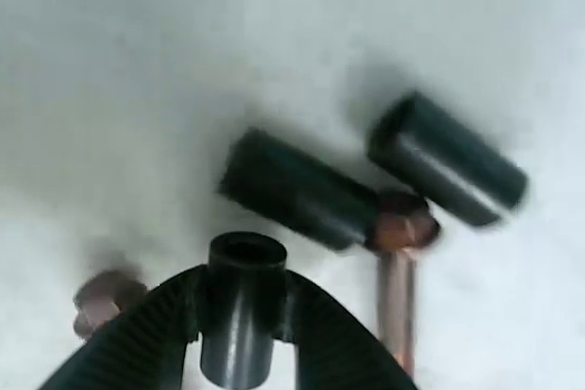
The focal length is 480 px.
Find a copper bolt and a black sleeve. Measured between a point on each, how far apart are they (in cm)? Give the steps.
Copper bolt: at (399, 264), depth: about 14.4 cm
Black sleeve: at (243, 334), depth: about 11.8 cm
Gap across the image: about 4.9 cm
Depth gap = 14.4 - 11.8 = 2.6 cm
Total distance = sqrt(gap across the image^2 + depth gap^2) = sqrt(4.9^2 + 2.6^2) = 5.5 cm
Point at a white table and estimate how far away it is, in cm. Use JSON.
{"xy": [31, 73], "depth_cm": 12.1}
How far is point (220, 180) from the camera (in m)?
0.135
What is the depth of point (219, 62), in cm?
12.2
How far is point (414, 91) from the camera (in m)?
0.130
